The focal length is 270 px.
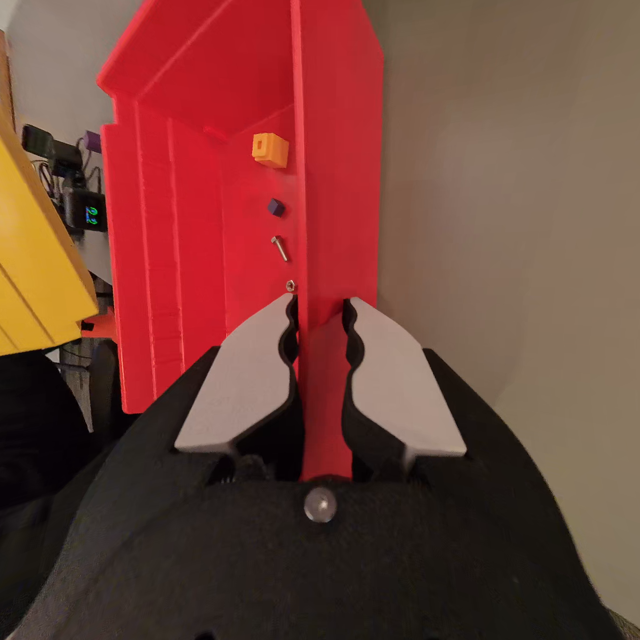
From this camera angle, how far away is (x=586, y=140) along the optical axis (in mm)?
125

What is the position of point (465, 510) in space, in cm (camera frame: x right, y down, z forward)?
(2.7, 3.5, 4.9)

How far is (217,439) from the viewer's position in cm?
6.4

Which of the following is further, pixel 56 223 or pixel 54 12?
pixel 54 12

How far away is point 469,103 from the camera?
15.2cm

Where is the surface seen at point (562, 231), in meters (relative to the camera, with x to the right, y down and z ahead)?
(0.120, -0.044, 0.133)

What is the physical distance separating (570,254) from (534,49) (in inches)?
4.06

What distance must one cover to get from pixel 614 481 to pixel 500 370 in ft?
0.218

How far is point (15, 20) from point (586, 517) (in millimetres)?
1856

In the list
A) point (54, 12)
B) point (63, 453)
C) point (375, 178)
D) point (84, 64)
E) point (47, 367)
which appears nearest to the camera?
point (375, 178)

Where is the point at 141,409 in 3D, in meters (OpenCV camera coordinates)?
(-0.164, 0.082, 0.247)

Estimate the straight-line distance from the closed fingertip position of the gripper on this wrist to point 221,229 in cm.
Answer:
20.4

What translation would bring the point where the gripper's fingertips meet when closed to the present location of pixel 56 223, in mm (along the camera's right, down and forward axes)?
(-273, -90, 135)

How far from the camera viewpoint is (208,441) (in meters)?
0.063

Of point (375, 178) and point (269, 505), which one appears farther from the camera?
point (375, 178)

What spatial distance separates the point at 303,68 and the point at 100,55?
697 millimetres

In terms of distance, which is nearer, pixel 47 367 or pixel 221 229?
pixel 221 229

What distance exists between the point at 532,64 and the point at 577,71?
21 mm

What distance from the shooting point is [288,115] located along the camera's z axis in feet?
0.735

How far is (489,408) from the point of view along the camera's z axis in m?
0.072

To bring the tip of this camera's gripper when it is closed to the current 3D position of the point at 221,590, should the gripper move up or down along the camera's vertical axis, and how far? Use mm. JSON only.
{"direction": "down", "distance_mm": 50}

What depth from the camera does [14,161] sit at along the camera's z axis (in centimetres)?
24.2

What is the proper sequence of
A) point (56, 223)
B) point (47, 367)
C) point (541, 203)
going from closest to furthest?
point (541, 203)
point (56, 223)
point (47, 367)

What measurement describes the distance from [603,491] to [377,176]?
20.5cm

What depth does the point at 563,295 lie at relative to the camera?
134mm

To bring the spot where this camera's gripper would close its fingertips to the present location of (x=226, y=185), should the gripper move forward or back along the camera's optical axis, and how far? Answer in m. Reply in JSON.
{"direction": "forward", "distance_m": 0.140}

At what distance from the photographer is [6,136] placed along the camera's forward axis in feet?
0.798
